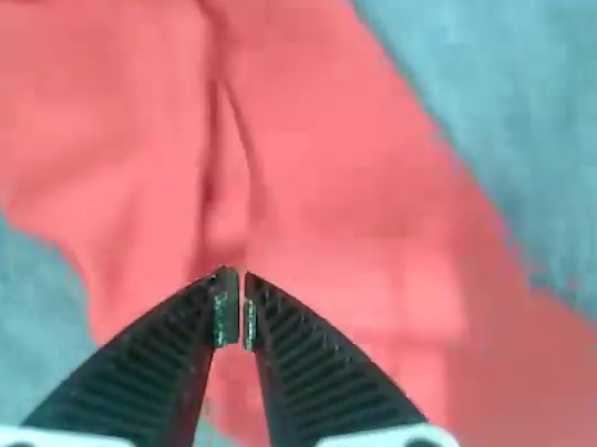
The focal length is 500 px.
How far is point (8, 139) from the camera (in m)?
0.167
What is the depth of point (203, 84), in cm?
16.2
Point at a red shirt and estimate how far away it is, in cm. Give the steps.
Pixel: (287, 148)
Edge pixels: (92, 327), (406, 84)
Apparent size = √((406 - 92)² + (327 - 84)²) = 397 px
True size ≈ 14.8 cm
Distance from the camera = focal length · true size / apparent size = 500 · 14.8 / 397 = 18.6 cm
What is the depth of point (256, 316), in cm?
12.0
